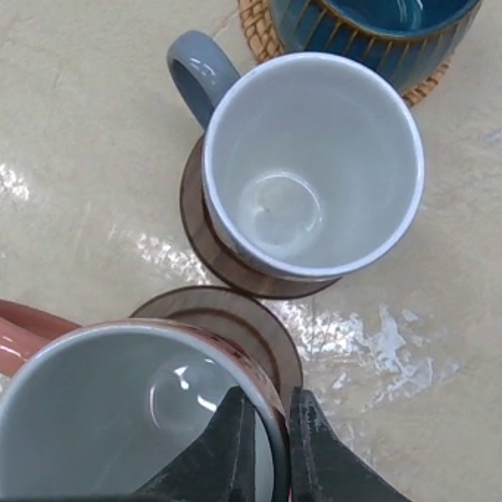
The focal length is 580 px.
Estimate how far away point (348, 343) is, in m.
0.28
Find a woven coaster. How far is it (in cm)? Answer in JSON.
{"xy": [262, 41], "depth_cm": 26.3}
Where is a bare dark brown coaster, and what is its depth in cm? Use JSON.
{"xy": [220, 311], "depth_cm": 26.0}
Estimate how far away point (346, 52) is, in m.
0.22
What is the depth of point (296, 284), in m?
0.27
